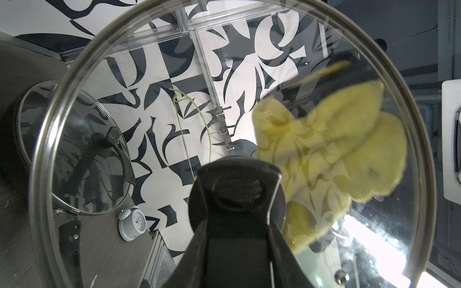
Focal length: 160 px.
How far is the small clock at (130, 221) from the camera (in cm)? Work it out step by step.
Actual span: about 9.6 cm
Endpoints: (124, 209), (137, 236)
Span in the image = sqrt((137 - 124)^2 + (236 - 209)^2) = 30 px
Distance = focal length * actual span / span in the image = 160 * 9.6 / 30 = 51.2 cm
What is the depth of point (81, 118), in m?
0.43
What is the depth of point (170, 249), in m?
0.78
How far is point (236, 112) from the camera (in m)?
0.75
